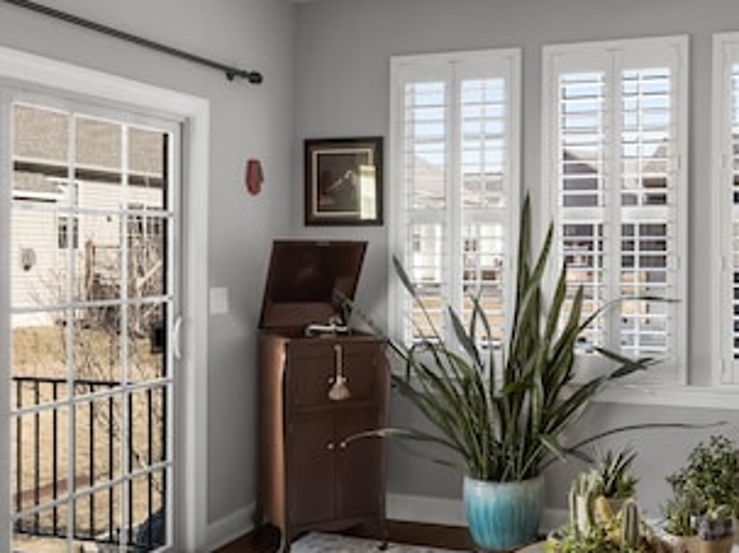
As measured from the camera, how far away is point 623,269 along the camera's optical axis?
12.9ft

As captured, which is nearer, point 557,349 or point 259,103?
point 557,349

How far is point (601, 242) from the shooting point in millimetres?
3997

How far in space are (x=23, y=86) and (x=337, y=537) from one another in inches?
94.4

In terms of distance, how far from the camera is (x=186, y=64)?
4011 millimetres

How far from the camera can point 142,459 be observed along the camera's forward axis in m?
4.01

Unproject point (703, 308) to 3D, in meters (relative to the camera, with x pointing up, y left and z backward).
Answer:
(-0.15, -1.56, -3.80)

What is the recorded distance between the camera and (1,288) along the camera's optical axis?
10.9 feet

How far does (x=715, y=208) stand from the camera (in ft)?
12.3

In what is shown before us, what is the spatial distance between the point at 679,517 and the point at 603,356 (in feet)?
5.67

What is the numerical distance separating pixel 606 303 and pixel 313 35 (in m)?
2.17

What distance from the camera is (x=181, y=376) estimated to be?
164 inches

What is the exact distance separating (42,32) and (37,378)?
1.27 metres

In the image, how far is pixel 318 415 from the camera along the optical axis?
401 centimetres

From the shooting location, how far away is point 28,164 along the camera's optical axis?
3445 mm

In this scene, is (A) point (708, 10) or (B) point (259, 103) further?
(B) point (259, 103)

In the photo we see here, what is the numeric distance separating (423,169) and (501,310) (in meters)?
0.85

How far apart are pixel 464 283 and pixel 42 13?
2.15 metres

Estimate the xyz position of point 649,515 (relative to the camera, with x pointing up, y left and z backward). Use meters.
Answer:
(-1.14, -1.34, -3.94)

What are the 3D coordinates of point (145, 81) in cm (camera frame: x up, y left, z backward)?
(82, 91, -379)
